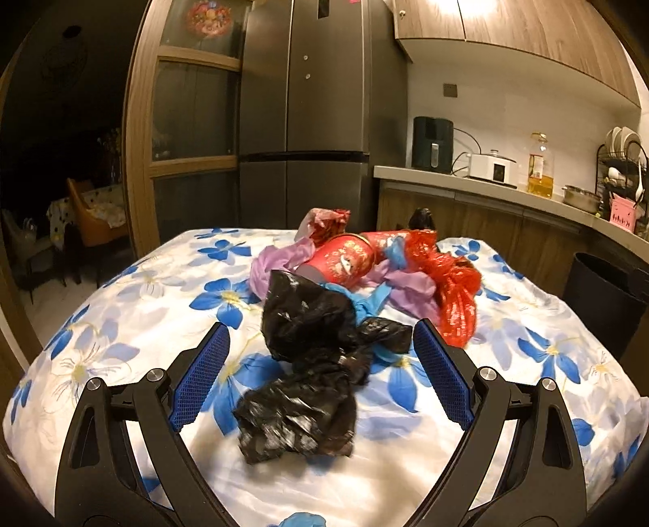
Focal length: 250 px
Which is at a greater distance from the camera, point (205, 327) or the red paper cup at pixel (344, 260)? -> The red paper cup at pixel (344, 260) is further.
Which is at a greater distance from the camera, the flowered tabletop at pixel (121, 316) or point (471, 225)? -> Point (471, 225) is further.
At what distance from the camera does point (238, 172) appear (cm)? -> The depth is 123.6 cm.
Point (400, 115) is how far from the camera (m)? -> Around 1.141 m.
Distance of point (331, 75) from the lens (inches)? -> 30.7 in, roughly.
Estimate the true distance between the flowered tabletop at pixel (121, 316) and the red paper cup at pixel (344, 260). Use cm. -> Close to 26.2 cm.
